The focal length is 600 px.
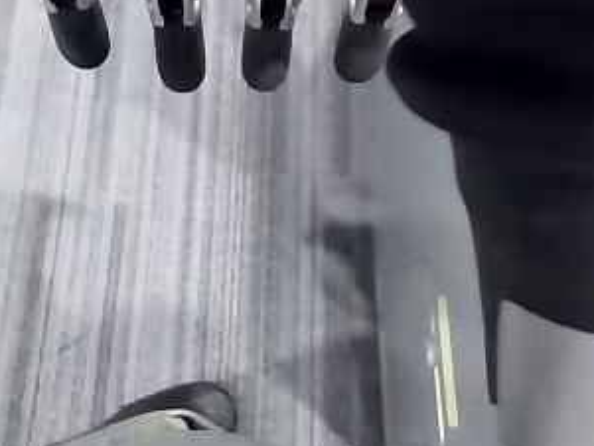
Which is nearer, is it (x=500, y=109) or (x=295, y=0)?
(x=500, y=109)

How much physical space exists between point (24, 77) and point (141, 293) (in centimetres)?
23.7

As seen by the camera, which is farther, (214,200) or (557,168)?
(214,200)

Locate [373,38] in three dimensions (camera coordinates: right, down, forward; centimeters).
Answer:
(1.9, -4.6, 14.5)

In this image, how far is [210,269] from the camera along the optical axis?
56.4 cm

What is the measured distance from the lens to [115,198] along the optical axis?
560mm

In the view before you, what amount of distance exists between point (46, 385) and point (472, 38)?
544mm

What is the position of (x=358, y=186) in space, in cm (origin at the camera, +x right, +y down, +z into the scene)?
(6.2, -3.8, 60.5)

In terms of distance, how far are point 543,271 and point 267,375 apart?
0.514 m

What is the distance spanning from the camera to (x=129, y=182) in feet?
1.854

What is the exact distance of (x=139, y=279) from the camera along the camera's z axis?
0.551 metres

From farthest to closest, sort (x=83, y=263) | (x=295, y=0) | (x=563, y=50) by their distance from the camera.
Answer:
(x=83, y=263) > (x=295, y=0) > (x=563, y=50)

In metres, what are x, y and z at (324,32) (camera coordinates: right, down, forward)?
(0.030, -0.208, 0.633)

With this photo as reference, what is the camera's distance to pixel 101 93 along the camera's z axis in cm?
57.5

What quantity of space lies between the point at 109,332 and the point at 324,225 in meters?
0.220

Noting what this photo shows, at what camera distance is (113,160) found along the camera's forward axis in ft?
1.856

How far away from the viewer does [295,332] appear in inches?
22.35

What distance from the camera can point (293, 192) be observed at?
1.941 feet

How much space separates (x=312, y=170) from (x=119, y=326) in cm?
23.2

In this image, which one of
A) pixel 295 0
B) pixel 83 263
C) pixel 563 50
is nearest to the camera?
pixel 563 50

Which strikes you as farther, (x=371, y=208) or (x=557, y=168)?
(x=371, y=208)

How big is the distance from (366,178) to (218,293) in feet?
0.611

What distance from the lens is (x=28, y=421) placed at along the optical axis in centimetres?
51.7
